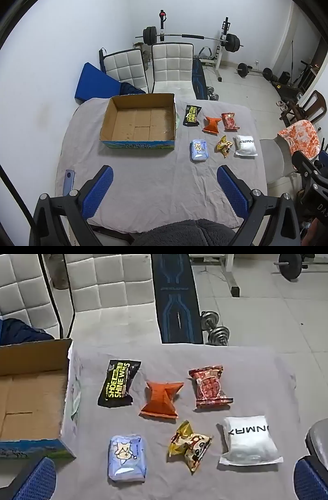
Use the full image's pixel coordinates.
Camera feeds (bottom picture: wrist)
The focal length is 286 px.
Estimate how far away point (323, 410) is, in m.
1.484
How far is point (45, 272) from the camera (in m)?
1.107
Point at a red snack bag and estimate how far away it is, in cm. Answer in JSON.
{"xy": [209, 387], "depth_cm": 66.4}
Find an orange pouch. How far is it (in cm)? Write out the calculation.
Pixel: (161, 400)
Edge pixels: (158, 418), (164, 383)
Size in the image = sqrt((164 - 158)^2 + (418 - 383)^2) = 36 px
Actual size ≈ 8.1 cm
Distance = focal length * actual size / size in the image = 286 * 8.1 / 36 = 64.3 cm
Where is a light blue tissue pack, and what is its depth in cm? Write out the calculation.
Pixel: (126, 458)
Edge pixels: (107, 458), (145, 458)
Size in the image = 145 - 107 = 38 px
Actual size ≈ 7.8 cm
Distance = focal length * actual size / size in the image = 286 * 7.8 / 38 = 58.7 cm
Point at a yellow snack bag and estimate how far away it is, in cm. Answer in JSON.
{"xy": [189, 446], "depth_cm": 55.9}
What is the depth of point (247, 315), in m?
1.978
